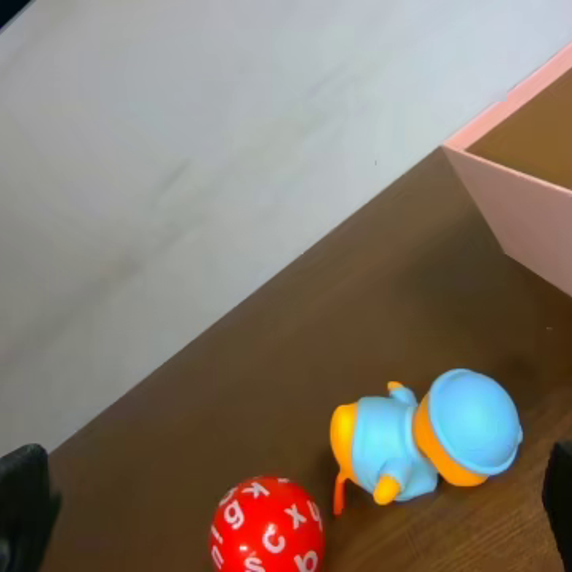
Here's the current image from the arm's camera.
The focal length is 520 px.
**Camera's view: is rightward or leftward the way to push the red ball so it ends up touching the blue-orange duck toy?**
rightward

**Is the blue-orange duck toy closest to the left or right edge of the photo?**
right

